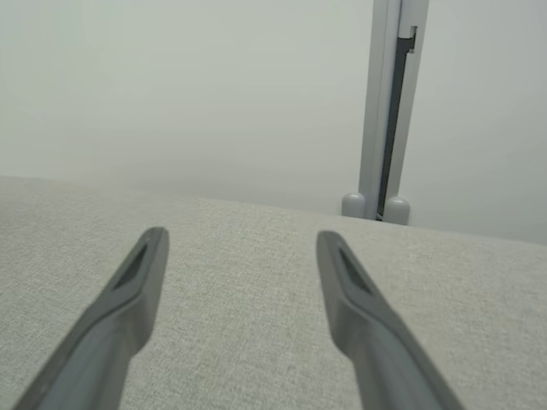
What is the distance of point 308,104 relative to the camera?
61.6 centimetres

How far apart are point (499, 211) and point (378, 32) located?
323 mm

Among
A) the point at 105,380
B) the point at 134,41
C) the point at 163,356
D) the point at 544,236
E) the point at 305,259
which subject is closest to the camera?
the point at 105,380

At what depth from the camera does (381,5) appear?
0.52 m

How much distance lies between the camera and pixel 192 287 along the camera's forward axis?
11.14 inches

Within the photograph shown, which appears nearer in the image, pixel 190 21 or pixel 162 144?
pixel 190 21

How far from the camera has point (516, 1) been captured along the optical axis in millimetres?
471

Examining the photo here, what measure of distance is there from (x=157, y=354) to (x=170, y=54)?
0.56 meters

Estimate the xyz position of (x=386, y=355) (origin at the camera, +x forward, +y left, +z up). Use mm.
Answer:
(70, -21, -28)

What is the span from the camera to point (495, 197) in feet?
1.94

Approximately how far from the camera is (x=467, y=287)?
28.2 centimetres

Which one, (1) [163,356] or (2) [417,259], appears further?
(2) [417,259]

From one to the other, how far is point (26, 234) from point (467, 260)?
1.340 ft

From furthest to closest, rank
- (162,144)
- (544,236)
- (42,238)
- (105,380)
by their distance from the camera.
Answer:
(162,144) → (544,236) → (42,238) → (105,380)

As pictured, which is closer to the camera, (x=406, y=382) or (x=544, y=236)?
(x=406, y=382)

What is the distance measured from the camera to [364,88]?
0.58 metres

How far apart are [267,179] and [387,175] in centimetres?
21.0

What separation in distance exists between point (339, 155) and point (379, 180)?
0.261 feet

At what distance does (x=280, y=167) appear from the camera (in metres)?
0.69

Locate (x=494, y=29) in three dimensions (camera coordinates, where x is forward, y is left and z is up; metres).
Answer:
(0.492, -0.275, 0.218)

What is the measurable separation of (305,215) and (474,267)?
0.16 metres

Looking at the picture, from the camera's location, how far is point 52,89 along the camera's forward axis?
782mm

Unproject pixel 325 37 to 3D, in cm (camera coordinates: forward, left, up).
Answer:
(56.1, -7.5, 24.2)
